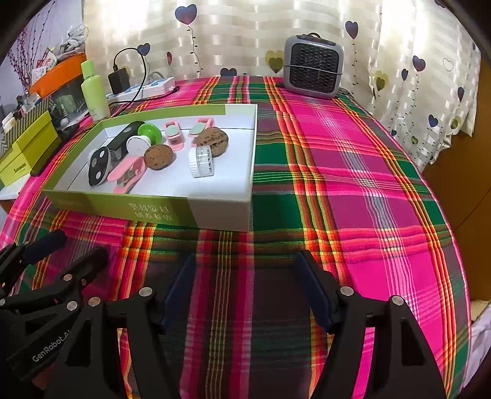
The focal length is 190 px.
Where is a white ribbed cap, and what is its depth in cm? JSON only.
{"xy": [200, 155], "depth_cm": 15.1}
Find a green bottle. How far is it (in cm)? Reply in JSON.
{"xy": [99, 112], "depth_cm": 27.7}
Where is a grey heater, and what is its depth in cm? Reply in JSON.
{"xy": [312, 68], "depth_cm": 26.8}
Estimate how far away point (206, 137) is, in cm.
16.8
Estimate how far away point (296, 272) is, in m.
0.115
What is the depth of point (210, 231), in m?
0.135
